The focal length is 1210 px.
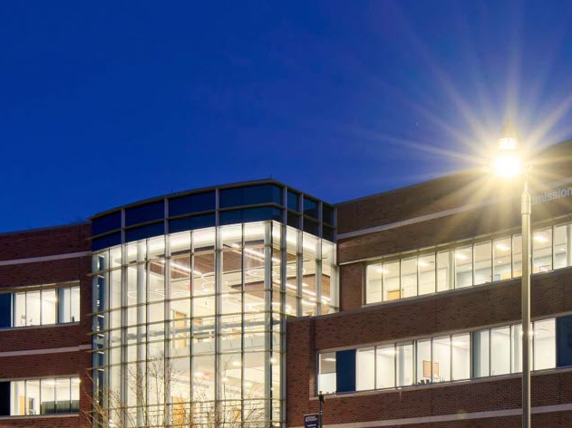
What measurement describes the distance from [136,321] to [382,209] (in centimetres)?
1259

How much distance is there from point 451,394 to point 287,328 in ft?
32.5

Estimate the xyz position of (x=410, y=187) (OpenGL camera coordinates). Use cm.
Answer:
(533, 112, -5169)

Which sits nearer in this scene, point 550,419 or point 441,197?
point 550,419

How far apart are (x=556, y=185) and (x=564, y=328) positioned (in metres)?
6.80

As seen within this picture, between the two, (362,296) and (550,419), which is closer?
(550,419)

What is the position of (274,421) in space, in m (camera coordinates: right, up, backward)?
(-0.48, -8.95, -52.24)

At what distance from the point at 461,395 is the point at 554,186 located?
8.83m

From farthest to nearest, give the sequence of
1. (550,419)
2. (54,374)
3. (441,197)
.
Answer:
(54,374) → (441,197) → (550,419)

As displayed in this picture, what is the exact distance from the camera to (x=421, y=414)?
46262mm

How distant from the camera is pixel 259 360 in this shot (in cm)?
5319

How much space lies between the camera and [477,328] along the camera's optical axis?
4508 centimetres

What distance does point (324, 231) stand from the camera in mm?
55350

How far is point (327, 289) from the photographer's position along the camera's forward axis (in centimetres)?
5508

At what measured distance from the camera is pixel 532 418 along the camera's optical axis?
4212cm

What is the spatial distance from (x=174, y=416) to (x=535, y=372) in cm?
1481

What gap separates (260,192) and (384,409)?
38.5 feet

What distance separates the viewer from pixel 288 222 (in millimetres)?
53752

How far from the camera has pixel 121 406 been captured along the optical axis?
37.4 metres

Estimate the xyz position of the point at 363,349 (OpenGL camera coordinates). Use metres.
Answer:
(3.20, -5.63, -49.92)

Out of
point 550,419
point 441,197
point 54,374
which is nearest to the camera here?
point 550,419

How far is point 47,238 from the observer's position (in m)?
62.0
